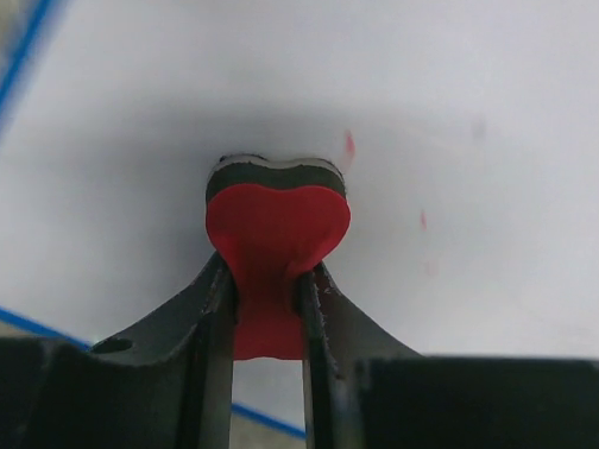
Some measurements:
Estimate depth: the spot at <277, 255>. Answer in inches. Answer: 5.0 in or so.
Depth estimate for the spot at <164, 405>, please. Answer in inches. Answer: I'd say 2.4 in.
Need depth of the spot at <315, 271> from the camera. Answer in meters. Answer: That's 0.130 m.
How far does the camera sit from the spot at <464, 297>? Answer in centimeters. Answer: Close to 17.0 cm.
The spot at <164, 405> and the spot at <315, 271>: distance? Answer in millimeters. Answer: That's roughly 73 mm.
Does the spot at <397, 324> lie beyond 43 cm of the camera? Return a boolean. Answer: False
